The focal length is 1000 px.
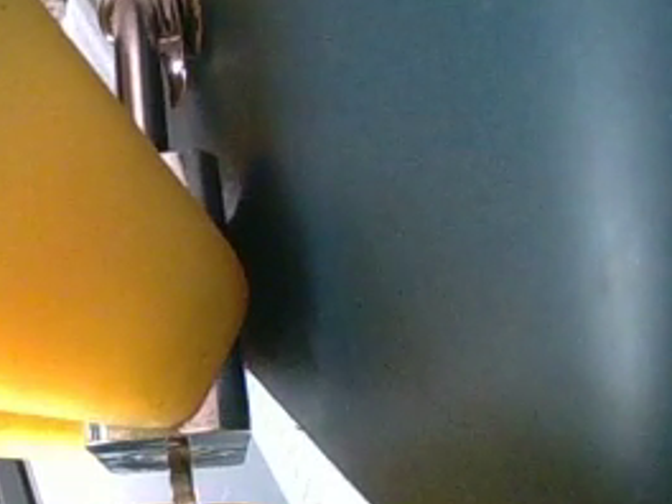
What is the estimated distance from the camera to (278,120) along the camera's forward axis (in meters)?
0.08

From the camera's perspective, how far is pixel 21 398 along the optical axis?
0.07 metres

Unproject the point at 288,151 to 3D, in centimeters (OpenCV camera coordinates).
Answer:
(-0.4, -0.8, 8.2)

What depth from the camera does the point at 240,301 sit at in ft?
0.28

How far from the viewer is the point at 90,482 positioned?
78.7 cm

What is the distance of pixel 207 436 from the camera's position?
0.296 ft

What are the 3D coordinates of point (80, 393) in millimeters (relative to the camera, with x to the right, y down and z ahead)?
(-20, 11, 75)

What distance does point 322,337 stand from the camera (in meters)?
0.08

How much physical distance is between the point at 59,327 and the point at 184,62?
0.126 ft

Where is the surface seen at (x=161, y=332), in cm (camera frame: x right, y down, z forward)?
(-1.4, 0.6, 7.8)

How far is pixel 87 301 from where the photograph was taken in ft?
0.24

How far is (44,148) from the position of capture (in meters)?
0.07

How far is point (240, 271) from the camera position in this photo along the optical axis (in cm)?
8.5
